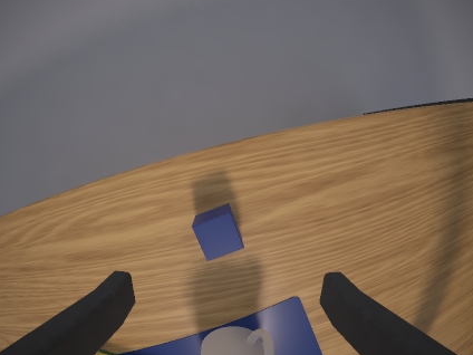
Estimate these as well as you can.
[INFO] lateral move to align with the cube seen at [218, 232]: Left: 9 millimetres
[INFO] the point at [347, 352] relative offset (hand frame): Right: 187 millimetres / down: 235 millimetres / forward: 160 millimetres
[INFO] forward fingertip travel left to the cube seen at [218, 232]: 115 millimetres
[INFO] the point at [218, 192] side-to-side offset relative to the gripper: Left: 10 millimetres
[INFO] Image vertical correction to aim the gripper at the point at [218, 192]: Up
